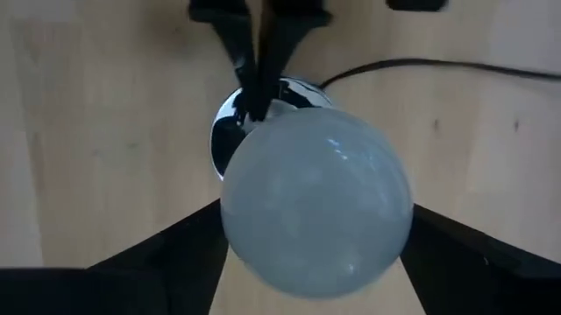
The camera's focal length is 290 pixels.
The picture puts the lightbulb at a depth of 3.1 inches.
